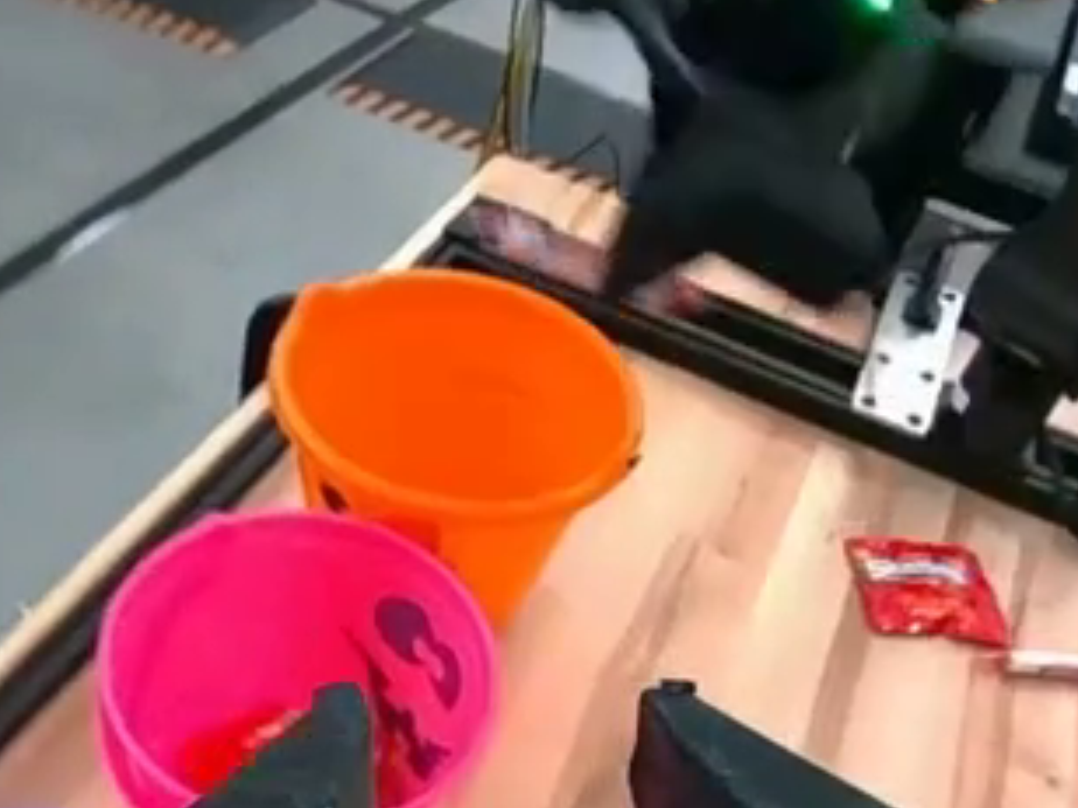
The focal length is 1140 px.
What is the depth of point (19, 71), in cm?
258.4
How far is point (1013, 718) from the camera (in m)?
0.591
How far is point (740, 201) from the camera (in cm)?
30.7
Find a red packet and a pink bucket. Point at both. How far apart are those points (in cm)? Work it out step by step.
Red packet: pixel (922, 578), depth ~ 64.7 cm
Pink bucket: pixel (274, 603), depth ~ 48.2 cm
Gap across the image ~ 35.2 cm
Depth gap = 64.7 - 48.2 = 16.5 cm
Distance = sqrt(gap across the image**2 + depth gap**2) = sqrt(35.2**2 + 16.5**2) = 38.9 cm
